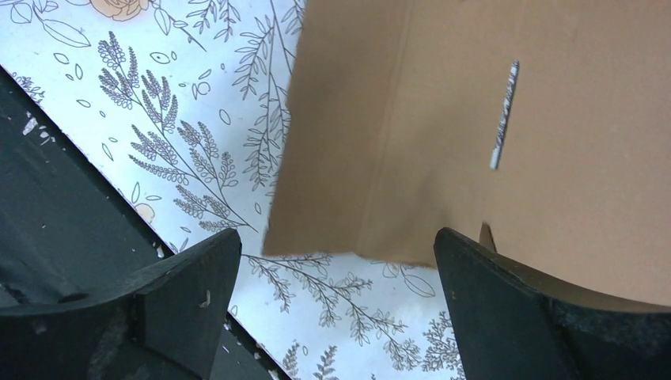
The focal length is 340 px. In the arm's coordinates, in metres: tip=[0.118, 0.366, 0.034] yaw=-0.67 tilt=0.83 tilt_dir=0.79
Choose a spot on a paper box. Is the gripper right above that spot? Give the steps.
Paper box: pixel (399, 79)
Where the gripper would land: (331, 226)
Offset right in the image ~ 0.035 m
Offset up in the image ~ 0.075 m
Image right, in the arm's axes = (cos(yaw), sin(yaw)) = (cos(-0.67), sin(-0.67)) = (0.784, -0.621)
Image up, in the arm's axes = (-sin(yaw), cos(yaw)) = (0.621, 0.784)
Move = offset right * image right + offset up * image up = 0.035 * (0.784, -0.621) + 0.075 * (0.621, 0.784) = (0.074, 0.037) m
New position = tip + move = (0.118, 0.366) + (0.074, 0.037) = (0.192, 0.403) m
Distance to move = sqrt(0.074**2 + 0.037**2) = 0.083 m
Lined up (within 0.02 m)? 0.083 >= 0.02, so no
